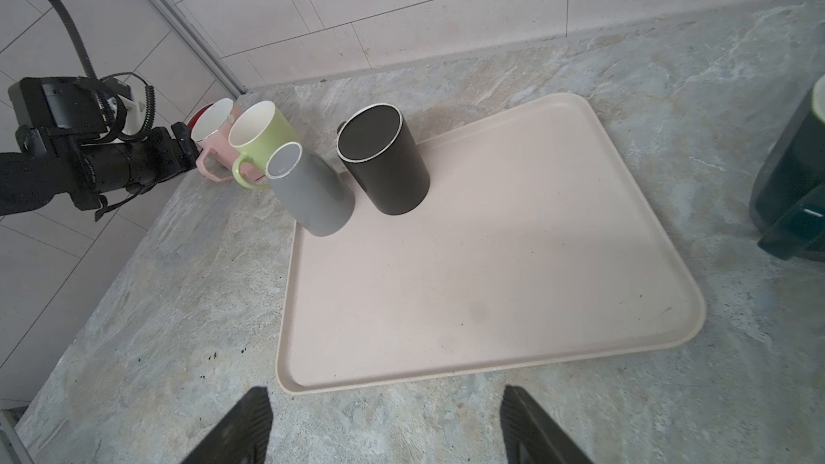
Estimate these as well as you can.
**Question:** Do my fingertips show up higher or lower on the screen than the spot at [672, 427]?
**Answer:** Higher.

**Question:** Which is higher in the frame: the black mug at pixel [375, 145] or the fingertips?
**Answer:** The black mug at pixel [375, 145].

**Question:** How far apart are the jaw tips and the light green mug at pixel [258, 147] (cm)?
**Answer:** 41.4cm.

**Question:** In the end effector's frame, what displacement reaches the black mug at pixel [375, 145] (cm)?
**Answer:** Left: 0.3cm, up: 0.6cm and forward: 26.5cm.

